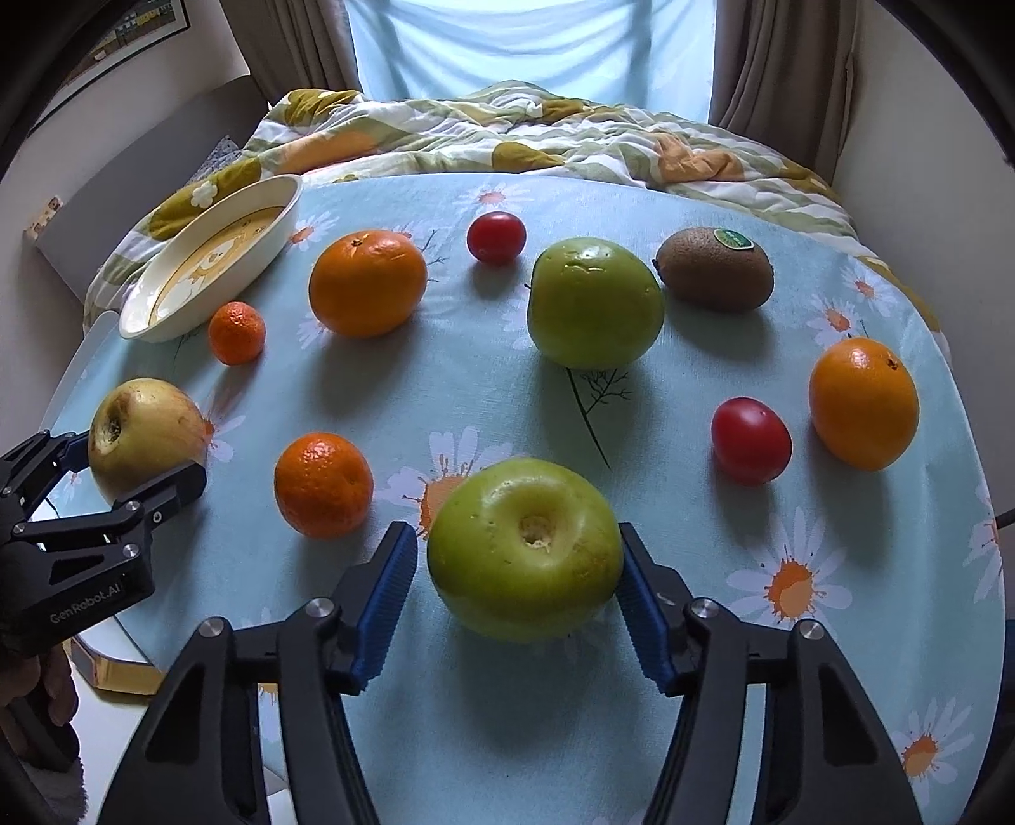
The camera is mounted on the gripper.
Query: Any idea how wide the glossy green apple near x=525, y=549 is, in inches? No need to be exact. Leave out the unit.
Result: 2
